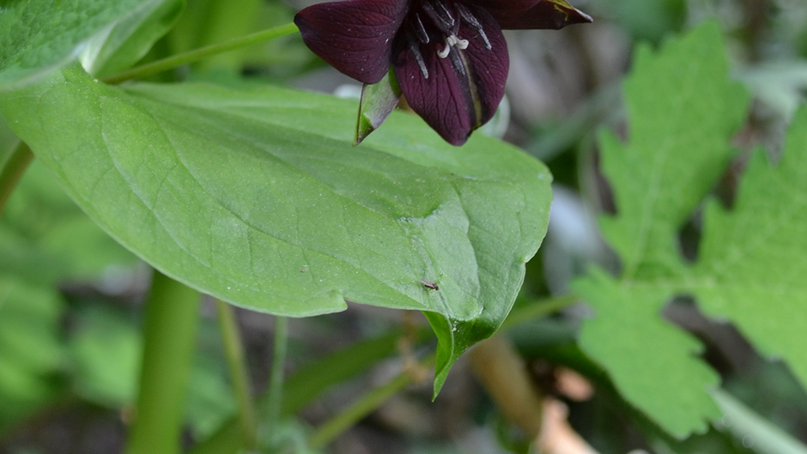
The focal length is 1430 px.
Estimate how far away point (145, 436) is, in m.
0.39
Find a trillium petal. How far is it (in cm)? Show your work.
Pixel: (458, 80)
Edge pixels: (426, 122), (498, 27)
Span in the image = √((498 − 426)² + (122 − 27)²) = 119 px
Actual span ≈ 2.2 cm
Depth = focal length × actual span / span in the image = 1430 × 2.2 / 119 = 26.4 cm
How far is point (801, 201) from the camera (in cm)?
32.2
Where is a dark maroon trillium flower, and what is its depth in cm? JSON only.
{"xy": [445, 30], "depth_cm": 25.9}
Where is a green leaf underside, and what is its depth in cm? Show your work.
Pixel: (292, 195)
Edge pixels: (10, 124), (533, 248)
Span in the image = √((533 − 10)² + (248 − 124)²) = 537 px
Actual span ≈ 9.0 cm
Depth = focal length × actual span / span in the image = 1430 × 9.0 / 537 = 24.0 cm
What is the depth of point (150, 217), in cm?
22.7
